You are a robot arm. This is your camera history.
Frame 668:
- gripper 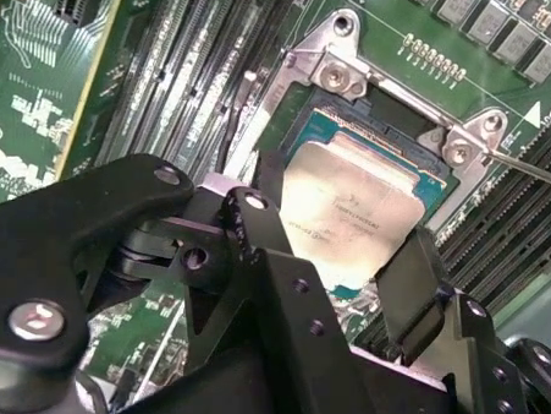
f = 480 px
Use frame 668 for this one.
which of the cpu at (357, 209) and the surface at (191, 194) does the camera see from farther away the cpu at (357, 209)
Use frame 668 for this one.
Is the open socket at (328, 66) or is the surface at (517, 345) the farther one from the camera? the open socket at (328, 66)
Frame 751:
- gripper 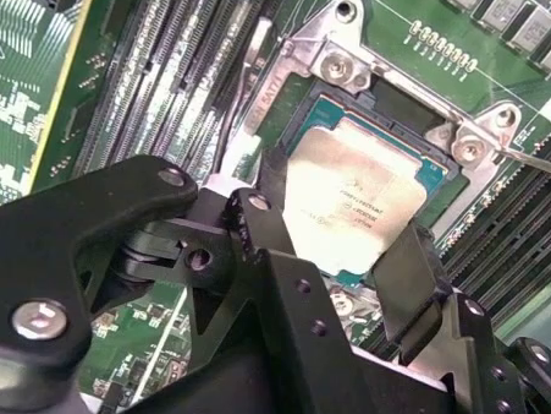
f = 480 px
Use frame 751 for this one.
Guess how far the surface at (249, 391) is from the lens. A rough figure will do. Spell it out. seven centimetres
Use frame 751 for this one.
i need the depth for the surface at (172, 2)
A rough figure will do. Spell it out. thirteen centimetres
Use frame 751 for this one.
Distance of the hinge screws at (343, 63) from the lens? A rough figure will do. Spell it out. thirteen centimetres
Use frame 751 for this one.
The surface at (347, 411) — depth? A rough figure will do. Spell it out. six centimetres
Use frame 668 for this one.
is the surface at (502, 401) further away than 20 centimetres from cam no
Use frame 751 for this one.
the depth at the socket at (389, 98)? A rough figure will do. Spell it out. fourteen centimetres
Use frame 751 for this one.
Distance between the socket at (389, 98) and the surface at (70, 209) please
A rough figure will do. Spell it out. nine centimetres
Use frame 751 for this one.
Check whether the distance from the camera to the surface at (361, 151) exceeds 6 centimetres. yes
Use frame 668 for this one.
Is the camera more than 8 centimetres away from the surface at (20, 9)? yes
